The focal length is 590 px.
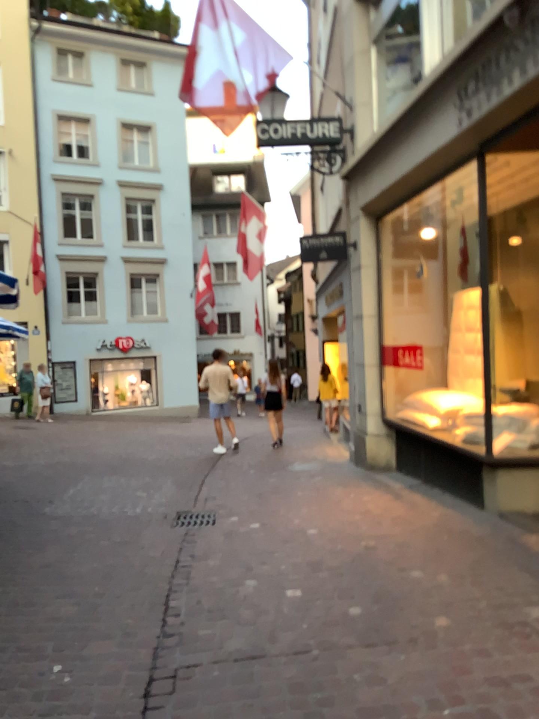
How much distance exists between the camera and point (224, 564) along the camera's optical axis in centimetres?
385

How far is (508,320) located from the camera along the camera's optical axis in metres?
4.61

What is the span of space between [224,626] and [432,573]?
4.21 ft

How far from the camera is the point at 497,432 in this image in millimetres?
4605

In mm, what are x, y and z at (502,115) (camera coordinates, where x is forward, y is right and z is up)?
(3879, 1539, 1553)

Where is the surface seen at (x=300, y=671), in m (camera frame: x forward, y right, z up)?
(2.52, 0.14, -1.37)

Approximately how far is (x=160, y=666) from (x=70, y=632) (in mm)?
618

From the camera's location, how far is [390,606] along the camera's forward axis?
10.1 ft

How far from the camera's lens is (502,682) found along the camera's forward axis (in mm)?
2342

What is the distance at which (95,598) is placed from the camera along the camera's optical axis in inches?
134

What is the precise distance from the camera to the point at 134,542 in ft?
14.2

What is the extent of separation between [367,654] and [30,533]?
2.93m

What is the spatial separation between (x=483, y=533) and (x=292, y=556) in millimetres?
1332

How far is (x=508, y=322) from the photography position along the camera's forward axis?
15.1 ft

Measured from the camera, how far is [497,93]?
3844 mm

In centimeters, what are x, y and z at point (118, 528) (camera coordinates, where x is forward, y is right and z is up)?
(465, -119, -139)
